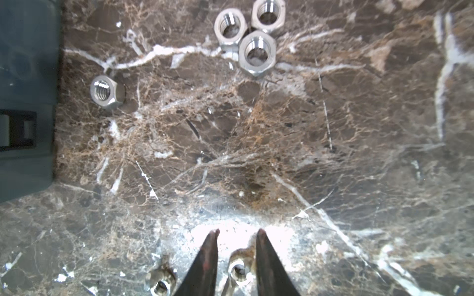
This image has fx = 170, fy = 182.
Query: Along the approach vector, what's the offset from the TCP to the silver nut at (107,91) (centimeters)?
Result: 7.2 cm.
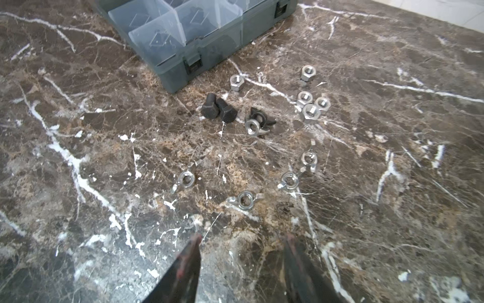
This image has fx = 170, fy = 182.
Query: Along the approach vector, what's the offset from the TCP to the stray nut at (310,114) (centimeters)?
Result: 17.4 cm.
